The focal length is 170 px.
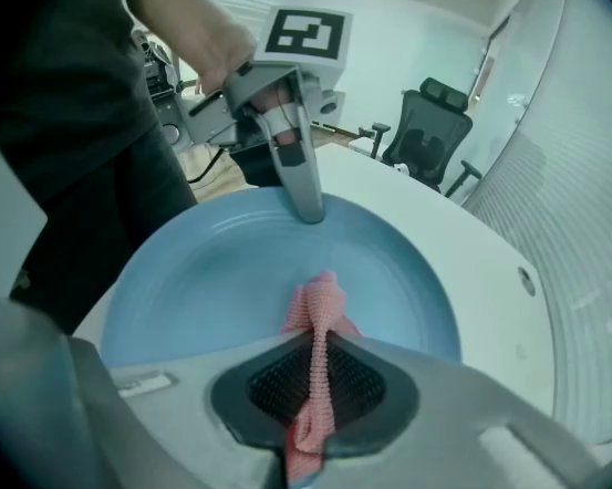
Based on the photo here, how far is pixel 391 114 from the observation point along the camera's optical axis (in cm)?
197.6

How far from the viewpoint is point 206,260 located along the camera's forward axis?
5.65 inches

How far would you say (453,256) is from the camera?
0.175 metres

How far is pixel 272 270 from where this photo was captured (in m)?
0.152

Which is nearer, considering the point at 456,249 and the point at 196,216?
the point at 196,216

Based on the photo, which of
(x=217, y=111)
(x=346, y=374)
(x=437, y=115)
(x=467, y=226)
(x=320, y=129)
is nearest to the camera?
(x=346, y=374)

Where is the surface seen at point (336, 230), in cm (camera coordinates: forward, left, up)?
(16.4, -3.1, 1.4)

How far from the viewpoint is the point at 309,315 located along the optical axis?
0.365 ft

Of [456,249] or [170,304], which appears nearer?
[170,304]

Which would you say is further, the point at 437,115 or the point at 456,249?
the point at 437,115

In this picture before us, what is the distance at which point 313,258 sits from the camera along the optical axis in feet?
0.516

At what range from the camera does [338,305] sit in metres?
0.112

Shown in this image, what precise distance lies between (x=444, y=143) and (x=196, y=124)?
1.438m

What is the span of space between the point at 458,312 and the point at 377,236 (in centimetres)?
12.5

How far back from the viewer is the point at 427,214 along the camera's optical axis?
0.224 meters

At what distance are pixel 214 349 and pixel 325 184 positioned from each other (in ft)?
0.796

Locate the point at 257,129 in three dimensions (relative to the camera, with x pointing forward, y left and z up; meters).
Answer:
(0.145, 0.050, 0.114)

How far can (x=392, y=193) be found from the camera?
0.811 ft

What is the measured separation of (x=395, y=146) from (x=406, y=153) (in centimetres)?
9.8

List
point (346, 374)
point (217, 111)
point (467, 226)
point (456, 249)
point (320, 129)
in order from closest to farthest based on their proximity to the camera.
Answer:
1. point (346, 374)
2. point (217, 111)
3. point (456, 249)
4. point (467, 226)
5. point (320, 129)

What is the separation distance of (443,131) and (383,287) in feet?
4.586

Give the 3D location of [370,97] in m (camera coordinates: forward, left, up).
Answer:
(1.991, -0.956, 2.324)

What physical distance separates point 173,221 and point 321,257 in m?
0.136
